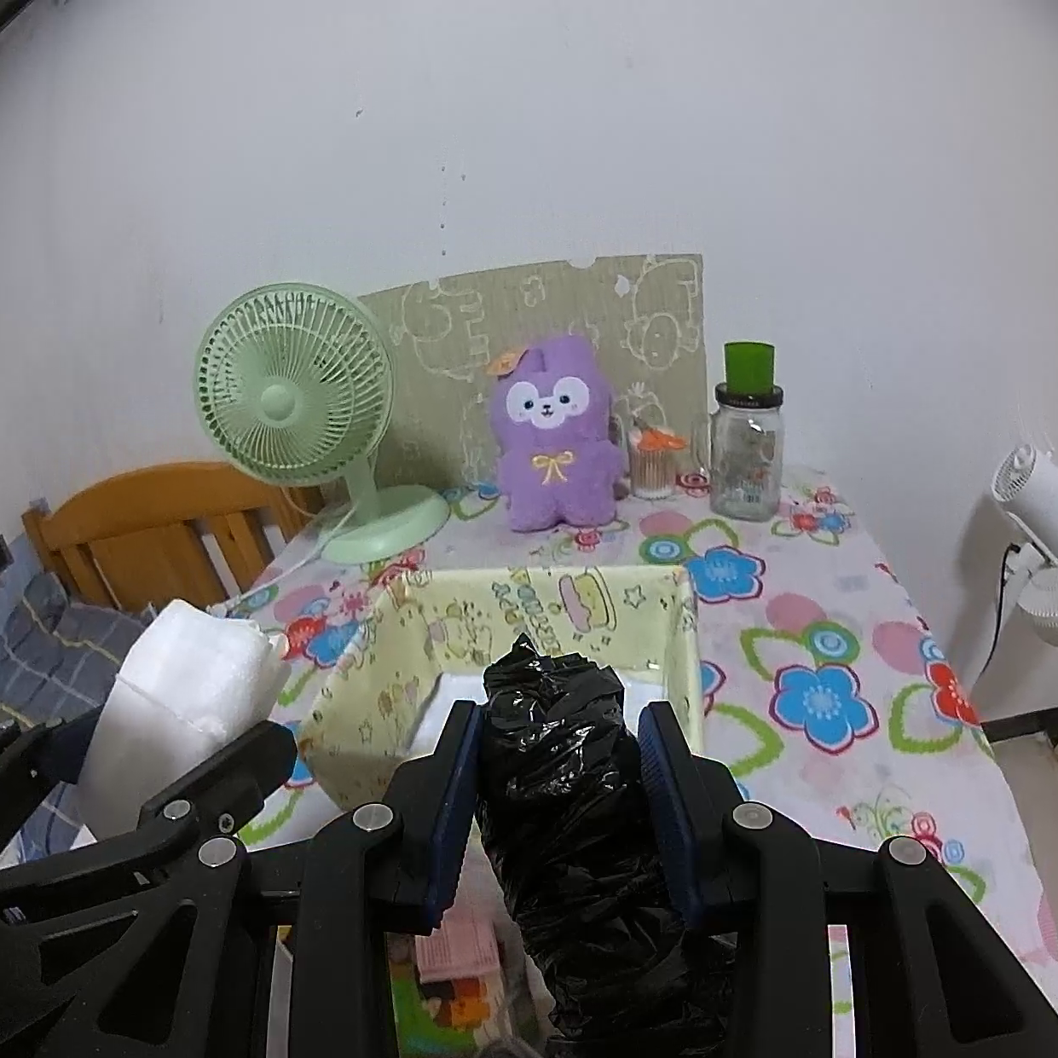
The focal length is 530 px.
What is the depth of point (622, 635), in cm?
34.1
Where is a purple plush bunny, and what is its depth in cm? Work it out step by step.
Location: (562, 467)
Edge pixels: (498, 441), (608, 427)
Size in the image = sqrt((608 - 498)^2 + (441 - 427)^2) = 111 px
Physical size: about 12.0 cm
Distance from the camera = focal length * physical size / size in the image = 530 * 12.0 / 111 = 57.3 cm
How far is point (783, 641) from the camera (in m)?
0.386
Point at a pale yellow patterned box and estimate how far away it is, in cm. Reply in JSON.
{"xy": [628, 617], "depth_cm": 33.4}
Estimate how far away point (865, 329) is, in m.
0.519
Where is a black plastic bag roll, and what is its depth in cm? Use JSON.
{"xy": [638, 986], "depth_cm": 7.6}
